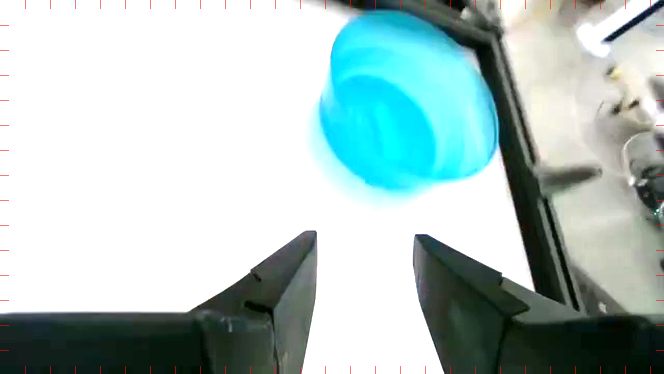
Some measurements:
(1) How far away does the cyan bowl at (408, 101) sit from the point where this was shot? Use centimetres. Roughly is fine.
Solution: 28 cm
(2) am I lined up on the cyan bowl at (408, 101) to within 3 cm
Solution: no
